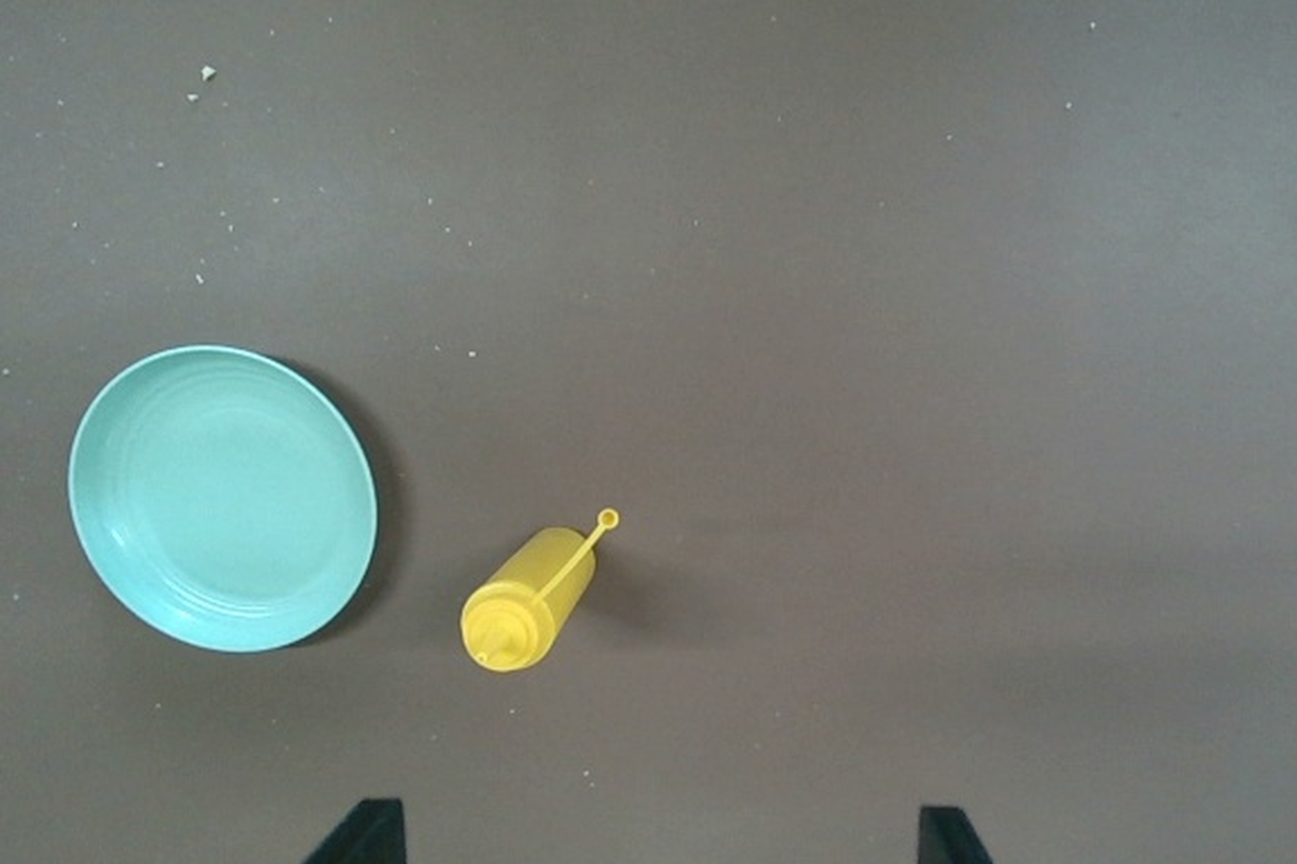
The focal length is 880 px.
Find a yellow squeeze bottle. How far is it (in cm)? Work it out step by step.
Pixel: (513, 616)
Endpoints: (505, 562), (575, 604)
Size in pixels = √((575 - 505)² + (604 - 562)²) = 82 px
Real size ≈ 4.3 cm
Distance = focal length · real size / size in pixels = 880 · 4.3 / 82 = 46.1 cm
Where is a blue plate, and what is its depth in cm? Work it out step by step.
Pixel: (222, 492)
Endpoints: (108, 385), (336, 613)
Size in pixels = √((336 - 108)² + (613 - 385)²) = 322 px
Real size ≈ 19.9 cm
Distance = focal length · real size / size in pixels = 880 · 19.9 / 322 = 54.4 cm
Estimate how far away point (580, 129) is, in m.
0.529
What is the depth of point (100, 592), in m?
0.592
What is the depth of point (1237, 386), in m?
0.546
